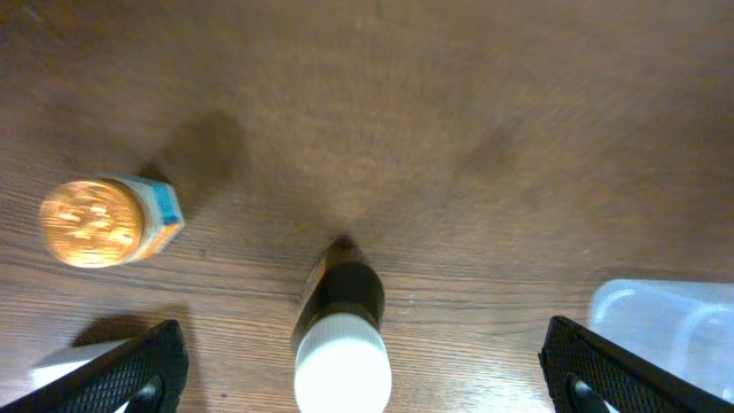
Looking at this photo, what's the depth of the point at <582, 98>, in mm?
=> 232 mm
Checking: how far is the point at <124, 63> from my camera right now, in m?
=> 0.205 m
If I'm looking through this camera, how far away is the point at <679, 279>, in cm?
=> 24.5 cm
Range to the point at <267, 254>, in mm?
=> 218 mm
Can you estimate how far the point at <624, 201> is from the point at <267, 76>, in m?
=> 0.236 m
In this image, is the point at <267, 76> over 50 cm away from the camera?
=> No
